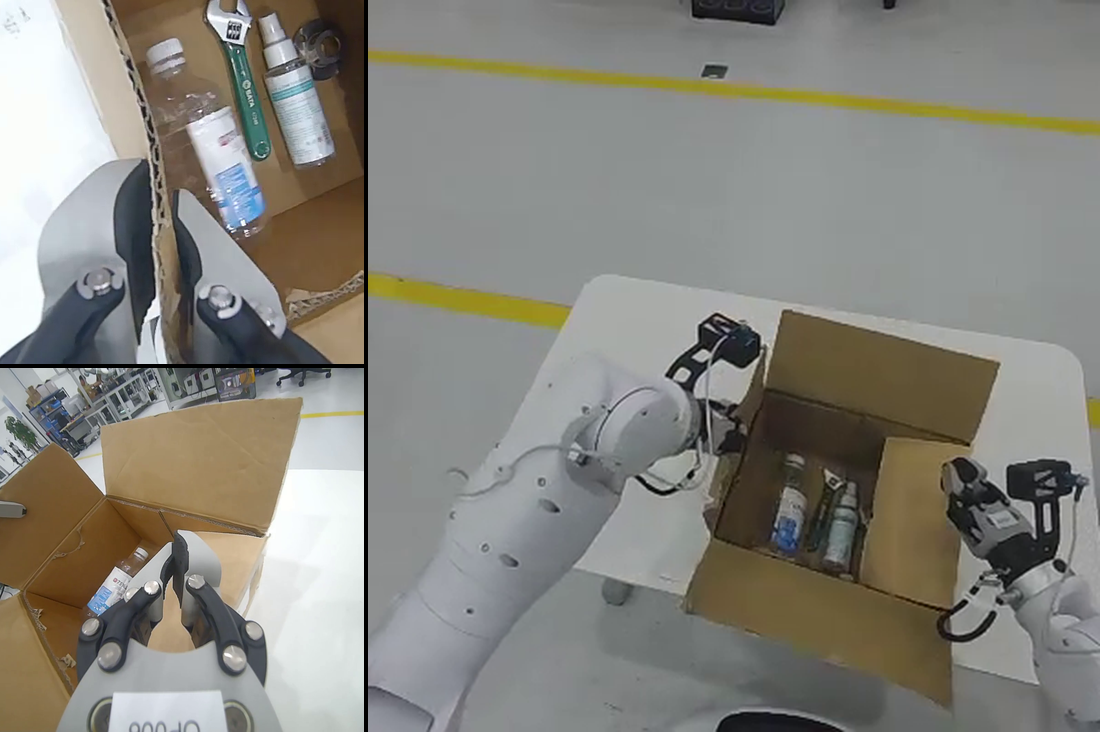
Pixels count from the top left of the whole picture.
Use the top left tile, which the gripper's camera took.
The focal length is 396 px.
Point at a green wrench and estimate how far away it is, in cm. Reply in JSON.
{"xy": [240, 73], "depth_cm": 33.4}
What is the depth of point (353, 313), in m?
0.20
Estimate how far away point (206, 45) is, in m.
0.34
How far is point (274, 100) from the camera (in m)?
0.34
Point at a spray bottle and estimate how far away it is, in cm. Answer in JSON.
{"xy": [296, 99], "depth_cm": 33.0}
